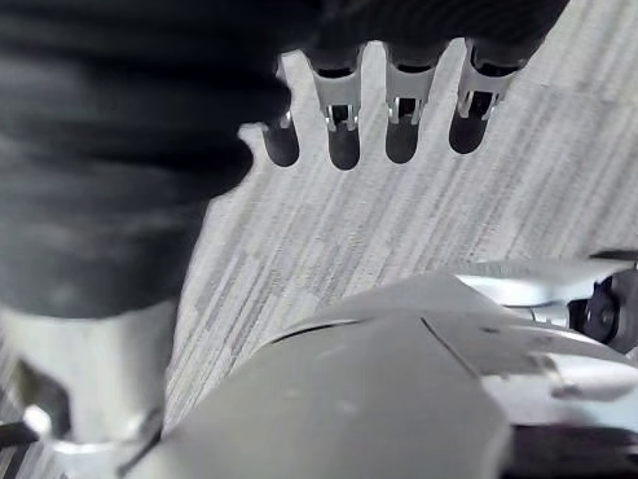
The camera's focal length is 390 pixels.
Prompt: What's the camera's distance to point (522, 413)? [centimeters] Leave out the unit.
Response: 9.1

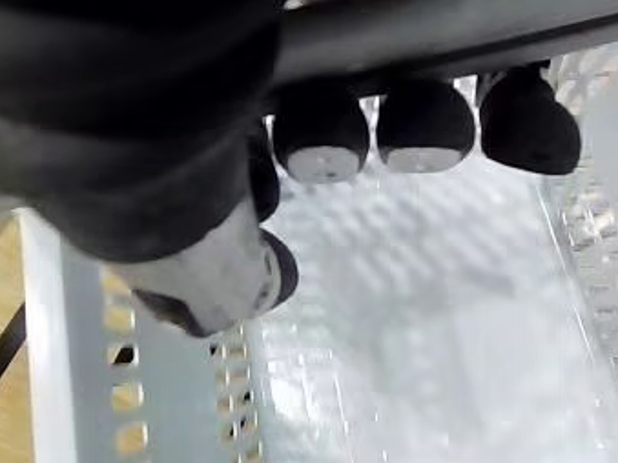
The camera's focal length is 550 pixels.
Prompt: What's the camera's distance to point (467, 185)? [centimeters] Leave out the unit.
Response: 35.9

